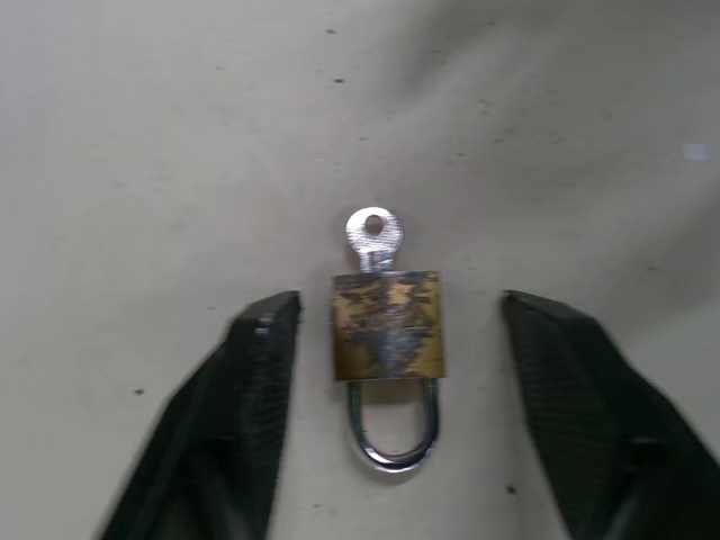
The photo places the spot at pixel x=458, y=39 at a depth of 4.1 inches.
Measured from the camera, the spot at pixel x=362, y=54 is 4.1 inches away.
The range from the camera to the spot at pixel x=350, y=264 is 3.8 inches.
